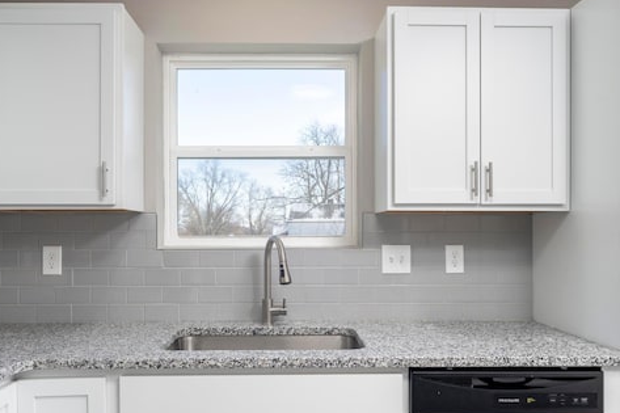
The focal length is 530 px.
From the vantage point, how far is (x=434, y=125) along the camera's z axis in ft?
6.76

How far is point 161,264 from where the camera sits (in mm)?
2335

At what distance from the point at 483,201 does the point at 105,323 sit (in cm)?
166

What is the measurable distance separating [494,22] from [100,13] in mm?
1498

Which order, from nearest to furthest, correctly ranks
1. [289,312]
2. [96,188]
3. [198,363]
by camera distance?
[198,363] < [96,188] < [289,312]

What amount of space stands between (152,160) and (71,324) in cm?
80

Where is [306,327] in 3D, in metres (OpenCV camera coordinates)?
(-0.02, 0.51, 2.23)

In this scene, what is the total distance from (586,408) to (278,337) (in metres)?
1.15

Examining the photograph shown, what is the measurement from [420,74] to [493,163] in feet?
1.45

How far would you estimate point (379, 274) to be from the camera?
2377mm

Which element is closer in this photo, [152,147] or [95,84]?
[95,84]

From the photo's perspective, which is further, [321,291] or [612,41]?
[321,291]

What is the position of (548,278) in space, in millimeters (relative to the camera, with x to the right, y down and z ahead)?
(999, 304, 2243)

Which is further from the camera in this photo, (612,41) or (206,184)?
(206,184)

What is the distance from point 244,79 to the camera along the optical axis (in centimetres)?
251

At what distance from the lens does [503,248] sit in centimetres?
240

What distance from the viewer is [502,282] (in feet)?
7.85

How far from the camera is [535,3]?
245 cm

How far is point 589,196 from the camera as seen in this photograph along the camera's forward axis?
1946 millimetres

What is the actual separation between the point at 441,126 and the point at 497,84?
27cm

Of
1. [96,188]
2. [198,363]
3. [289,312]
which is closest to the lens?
[198,363]

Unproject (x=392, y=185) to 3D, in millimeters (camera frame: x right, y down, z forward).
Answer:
(318, -80, 2063)

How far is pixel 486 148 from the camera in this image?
6.76 feet
